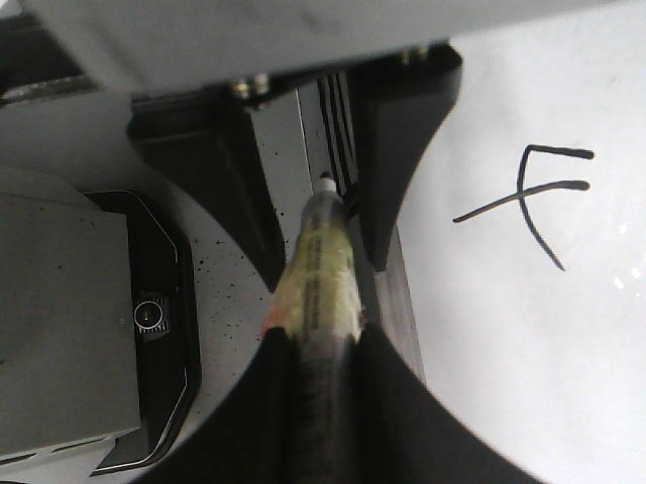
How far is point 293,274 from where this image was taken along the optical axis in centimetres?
13.6

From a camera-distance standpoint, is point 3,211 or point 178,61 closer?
point 178,61

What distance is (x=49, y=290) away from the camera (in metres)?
0.65

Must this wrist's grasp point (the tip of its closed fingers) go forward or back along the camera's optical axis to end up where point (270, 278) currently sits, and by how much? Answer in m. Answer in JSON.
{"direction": "forward", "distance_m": 0.036}

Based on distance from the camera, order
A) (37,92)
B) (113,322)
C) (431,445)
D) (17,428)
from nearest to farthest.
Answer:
1. (431,445)
2. (37,92)
3. (17,428)
4. (113,322)

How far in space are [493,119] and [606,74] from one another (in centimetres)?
5.2

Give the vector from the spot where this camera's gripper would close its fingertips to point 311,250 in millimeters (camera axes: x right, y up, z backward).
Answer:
(-5, 26, -21)

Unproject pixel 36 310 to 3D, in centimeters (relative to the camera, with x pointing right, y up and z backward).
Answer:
(-35.8, -9.7, -61.5)

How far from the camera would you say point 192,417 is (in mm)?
1017

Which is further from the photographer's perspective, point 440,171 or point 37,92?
point 440,171

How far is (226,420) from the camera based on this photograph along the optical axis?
3.00 inches

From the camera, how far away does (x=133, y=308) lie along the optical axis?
0.87 m

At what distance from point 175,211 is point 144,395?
15.94 inches

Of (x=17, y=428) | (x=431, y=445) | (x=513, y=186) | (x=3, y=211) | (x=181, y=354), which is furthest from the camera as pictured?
(x=181, y=354)

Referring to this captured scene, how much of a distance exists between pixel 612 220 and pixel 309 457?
0.605 feet

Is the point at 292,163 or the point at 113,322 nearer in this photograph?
the point at 113,322

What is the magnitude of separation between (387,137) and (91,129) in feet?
3.77

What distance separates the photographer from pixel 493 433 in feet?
0.81

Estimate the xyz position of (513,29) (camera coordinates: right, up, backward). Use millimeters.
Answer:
(92, 100, -247)

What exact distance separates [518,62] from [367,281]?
0.468 ft

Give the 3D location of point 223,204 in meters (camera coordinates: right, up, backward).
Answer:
(-0.027, 0.007, -0.129)

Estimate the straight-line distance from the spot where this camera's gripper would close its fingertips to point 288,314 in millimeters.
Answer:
16

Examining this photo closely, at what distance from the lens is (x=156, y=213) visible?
103.5 cm

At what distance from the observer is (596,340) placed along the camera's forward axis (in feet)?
0.72

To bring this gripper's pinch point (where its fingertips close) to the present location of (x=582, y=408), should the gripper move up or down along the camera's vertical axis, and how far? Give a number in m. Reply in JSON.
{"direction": "down", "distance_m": 0.047}

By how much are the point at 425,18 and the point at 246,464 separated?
56 mm

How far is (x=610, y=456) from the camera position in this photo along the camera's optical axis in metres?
0.21
